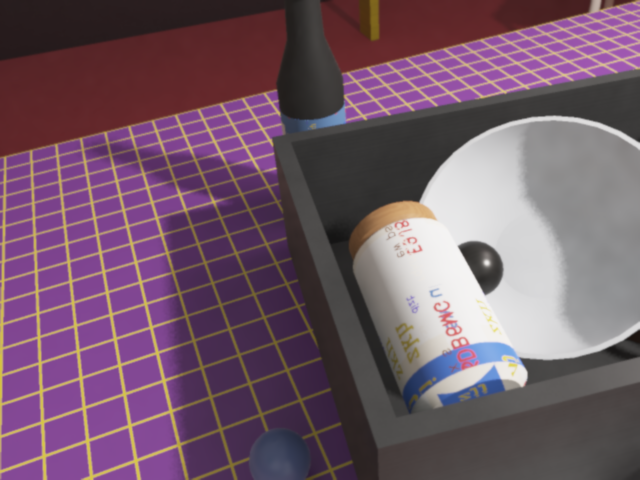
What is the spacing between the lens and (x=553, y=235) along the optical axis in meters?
0.451

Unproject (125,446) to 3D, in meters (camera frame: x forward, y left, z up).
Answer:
(0.445, 0.138, -0.146)

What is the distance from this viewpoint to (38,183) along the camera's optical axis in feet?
2.361

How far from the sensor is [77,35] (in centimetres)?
269.7

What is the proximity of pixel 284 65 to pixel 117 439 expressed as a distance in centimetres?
32.6

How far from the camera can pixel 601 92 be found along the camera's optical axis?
21.82 inches

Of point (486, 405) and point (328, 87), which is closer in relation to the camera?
point (486, 405)

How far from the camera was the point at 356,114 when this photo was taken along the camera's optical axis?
78.4cm

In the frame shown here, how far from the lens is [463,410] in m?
0.307

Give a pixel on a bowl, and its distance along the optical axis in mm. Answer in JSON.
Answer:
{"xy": [551, 229], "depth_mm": 453}

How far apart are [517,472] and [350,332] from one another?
0.387ft

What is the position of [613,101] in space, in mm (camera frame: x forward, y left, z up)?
(563, -263, 124)

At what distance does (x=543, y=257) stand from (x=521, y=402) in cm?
16.7

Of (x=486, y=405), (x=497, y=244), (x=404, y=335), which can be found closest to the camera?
(x=486, y=405)

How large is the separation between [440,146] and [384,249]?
0.212 meters

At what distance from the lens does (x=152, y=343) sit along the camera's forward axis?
0.518 m

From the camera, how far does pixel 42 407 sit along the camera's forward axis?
18.78 inches

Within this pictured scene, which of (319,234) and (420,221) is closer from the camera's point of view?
(420,221)

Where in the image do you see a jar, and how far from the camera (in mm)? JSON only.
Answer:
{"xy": [430, 310], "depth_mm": 335}
